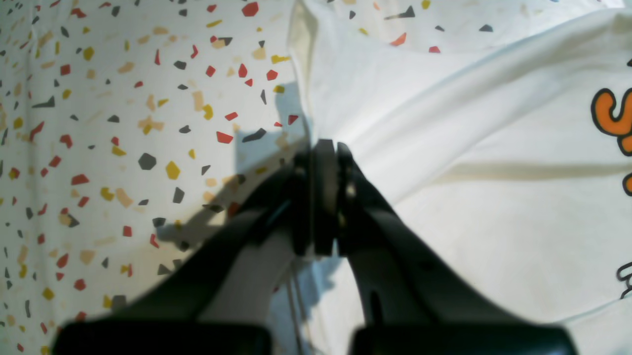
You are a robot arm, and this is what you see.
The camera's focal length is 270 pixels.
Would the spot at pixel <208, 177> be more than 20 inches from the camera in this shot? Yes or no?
no
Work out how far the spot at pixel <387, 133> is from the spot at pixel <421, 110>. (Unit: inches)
Approximately 1.1 inches.
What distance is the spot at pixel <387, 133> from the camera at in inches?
Somewhere near 7.3 inches.
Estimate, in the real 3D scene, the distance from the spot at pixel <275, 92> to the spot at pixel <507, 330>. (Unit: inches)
It comes to 8.3 inches.
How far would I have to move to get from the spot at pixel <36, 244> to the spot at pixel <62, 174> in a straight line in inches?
Somewhere around 2.4 inches.
